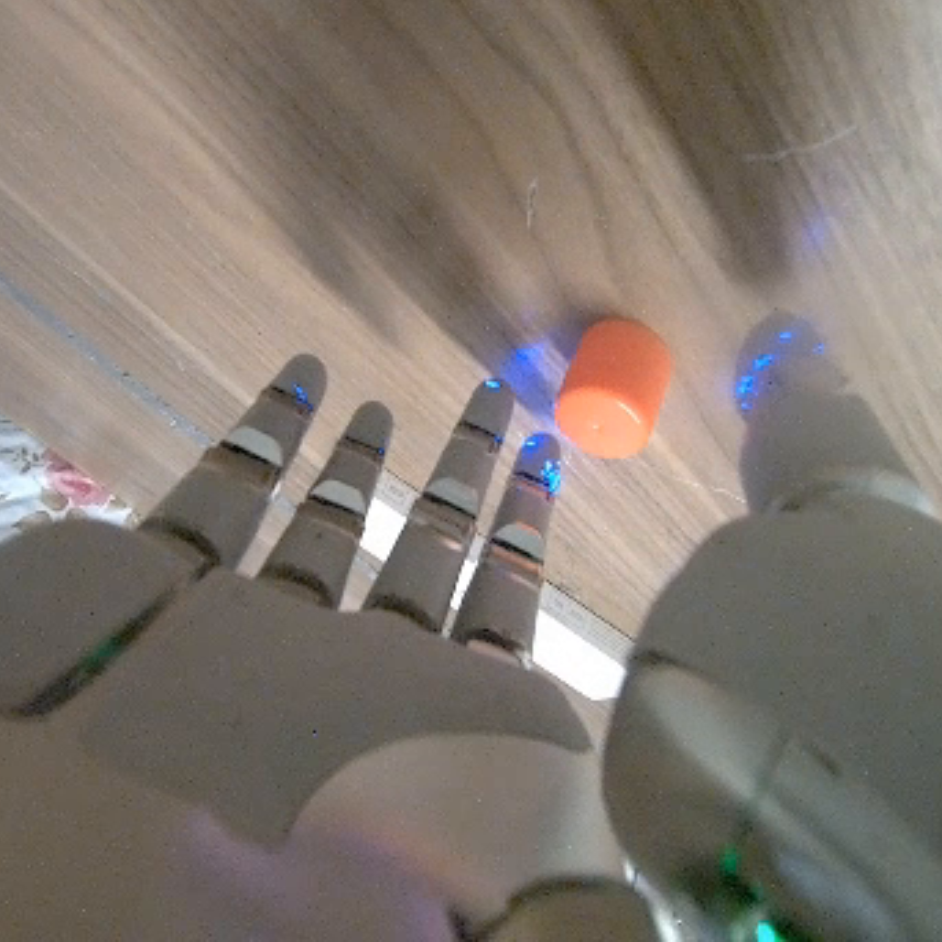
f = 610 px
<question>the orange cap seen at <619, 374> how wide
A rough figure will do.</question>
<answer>The orange cap seen at <619, 374>: about 24 mm.</answer>
